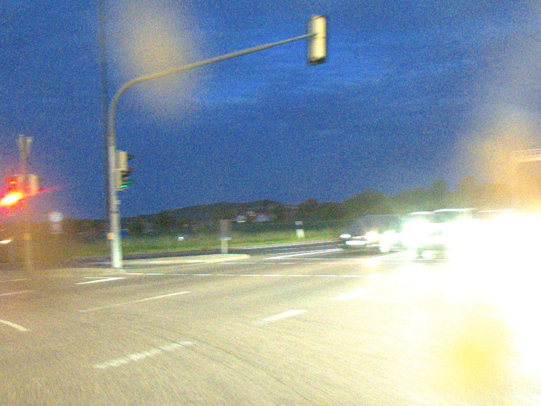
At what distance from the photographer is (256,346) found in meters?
8.08

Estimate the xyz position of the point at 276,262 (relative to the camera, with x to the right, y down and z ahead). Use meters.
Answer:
(0.19, 1.88, 22.00)

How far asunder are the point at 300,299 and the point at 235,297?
1.40 m

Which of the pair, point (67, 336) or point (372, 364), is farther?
point (67, 336)

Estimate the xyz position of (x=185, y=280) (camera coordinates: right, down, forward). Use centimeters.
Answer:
(-215, 186, 1690)

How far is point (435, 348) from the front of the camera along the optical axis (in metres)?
7.59

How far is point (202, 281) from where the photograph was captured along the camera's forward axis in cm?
1637

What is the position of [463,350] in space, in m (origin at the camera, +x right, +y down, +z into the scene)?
(2.17, 1.57, 7.38)

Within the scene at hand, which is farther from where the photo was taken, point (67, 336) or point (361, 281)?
point (361, 281)

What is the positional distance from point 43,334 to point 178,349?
2.51m

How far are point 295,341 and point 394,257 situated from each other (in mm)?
14927

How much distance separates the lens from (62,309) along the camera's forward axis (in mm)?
12217

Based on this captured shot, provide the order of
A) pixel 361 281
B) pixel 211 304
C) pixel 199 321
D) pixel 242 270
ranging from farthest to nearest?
pixel 242 270
pixel 361 281
pixel 211 304
pixel 199 321

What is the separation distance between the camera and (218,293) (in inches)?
549

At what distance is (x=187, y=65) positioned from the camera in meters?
19.6

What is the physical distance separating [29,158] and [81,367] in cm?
1503

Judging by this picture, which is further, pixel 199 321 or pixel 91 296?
pixel 91 296

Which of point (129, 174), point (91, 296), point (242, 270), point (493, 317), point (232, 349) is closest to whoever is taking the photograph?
point (232, 349)

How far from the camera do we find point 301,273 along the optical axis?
58.4 feet

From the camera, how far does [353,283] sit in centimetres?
1505

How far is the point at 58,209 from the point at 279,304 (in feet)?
92.4

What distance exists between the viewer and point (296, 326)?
31.2 ft

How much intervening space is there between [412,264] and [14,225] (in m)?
18.4
